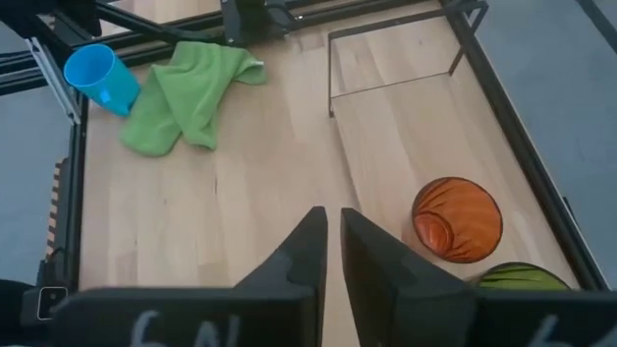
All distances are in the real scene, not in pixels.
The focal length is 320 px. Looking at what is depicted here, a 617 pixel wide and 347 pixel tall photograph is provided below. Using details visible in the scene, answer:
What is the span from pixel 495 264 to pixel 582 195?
127.1 cm

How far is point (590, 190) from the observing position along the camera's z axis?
1.31 metres

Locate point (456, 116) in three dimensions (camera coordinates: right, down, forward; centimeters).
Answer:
(22.8, -8.8, 48.9)

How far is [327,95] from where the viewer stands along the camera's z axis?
575 millimetres

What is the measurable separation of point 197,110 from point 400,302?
539mm

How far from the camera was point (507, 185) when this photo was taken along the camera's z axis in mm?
479

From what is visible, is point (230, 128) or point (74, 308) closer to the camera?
point (74, 308)

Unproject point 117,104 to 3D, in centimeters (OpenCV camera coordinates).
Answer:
(-33.7, -12.2, 55.1)

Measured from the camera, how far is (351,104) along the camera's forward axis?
1.683ft

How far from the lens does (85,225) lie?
0.52 meters

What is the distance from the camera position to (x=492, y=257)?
1.322ft

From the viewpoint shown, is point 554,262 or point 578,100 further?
point 578,100

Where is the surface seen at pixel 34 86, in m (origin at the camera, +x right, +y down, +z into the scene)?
(-0.546, -0.175, 0.618)

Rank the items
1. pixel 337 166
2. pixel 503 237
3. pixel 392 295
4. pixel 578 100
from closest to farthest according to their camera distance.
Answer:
pixel 392 295, pixel 503 237, pixel 337 166, pixel 578 100

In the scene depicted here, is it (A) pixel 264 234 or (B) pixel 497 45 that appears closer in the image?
(A) pixel 264 234

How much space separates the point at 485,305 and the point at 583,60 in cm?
209.5

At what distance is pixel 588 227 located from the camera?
124.7cm

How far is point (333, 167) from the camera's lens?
0.52m

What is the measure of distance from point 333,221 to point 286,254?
0.43 meters

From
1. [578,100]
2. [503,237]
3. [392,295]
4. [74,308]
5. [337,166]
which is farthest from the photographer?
[578,100]

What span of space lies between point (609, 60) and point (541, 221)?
1675 mm

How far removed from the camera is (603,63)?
1541mm

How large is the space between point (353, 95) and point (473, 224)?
0.889 feet
